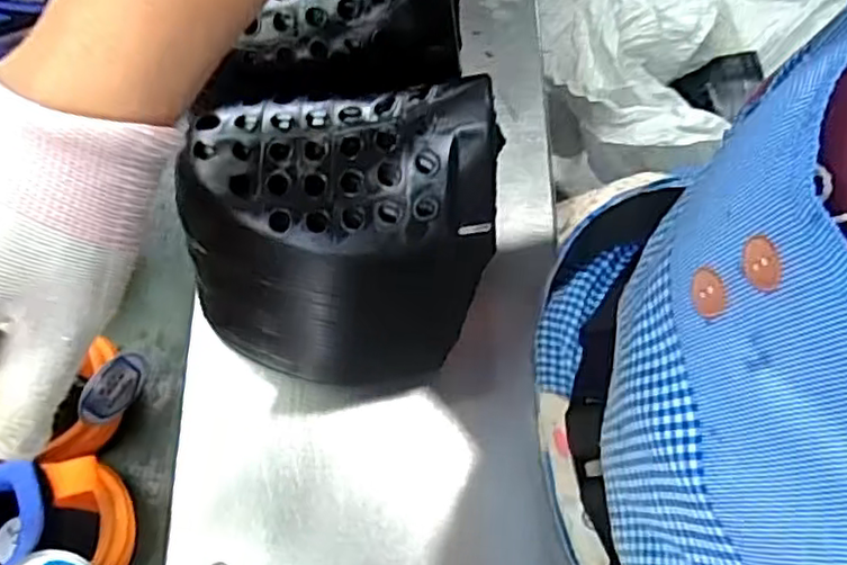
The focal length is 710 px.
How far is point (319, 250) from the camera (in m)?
0.33
